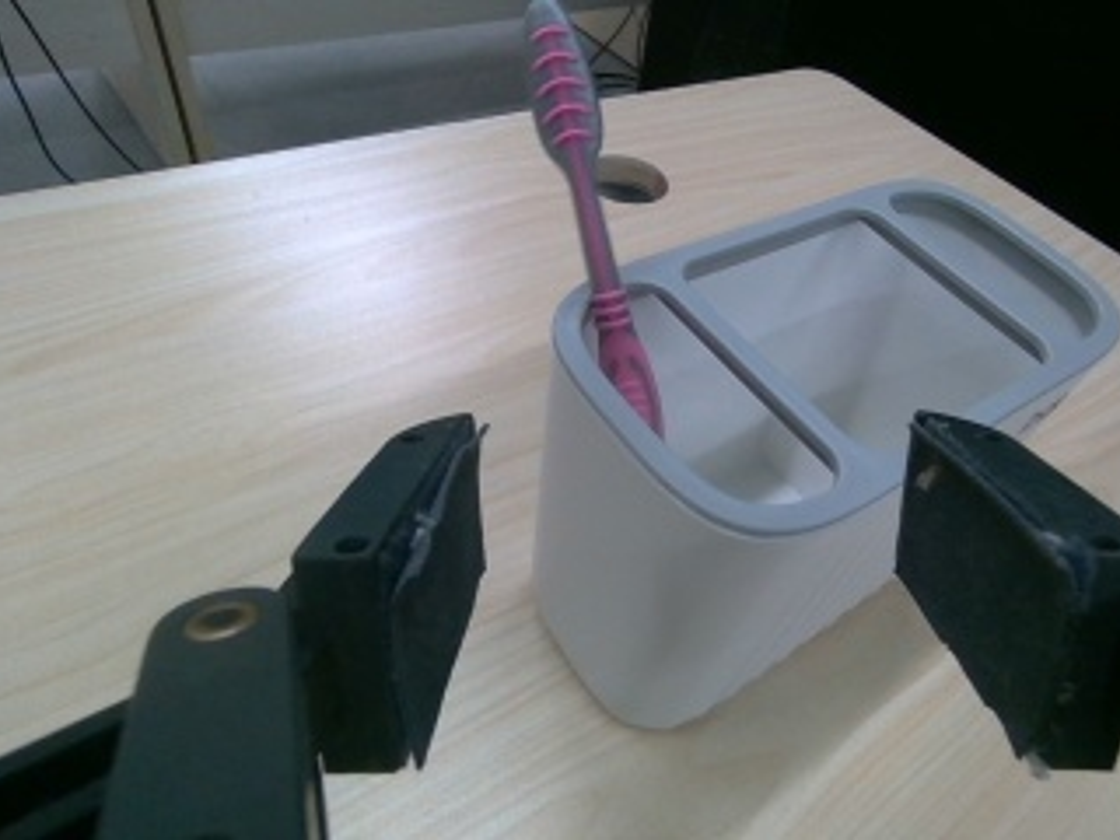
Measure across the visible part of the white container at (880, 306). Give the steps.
Physical size ≈ 17.1 cm
Edges: (538, 578), (1015, 228)
Size in the image = √((1015 − 538)² + (578 − 228)²) = 592 px
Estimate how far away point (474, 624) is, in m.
0.232
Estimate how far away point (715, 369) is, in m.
0.188
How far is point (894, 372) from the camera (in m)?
0.266
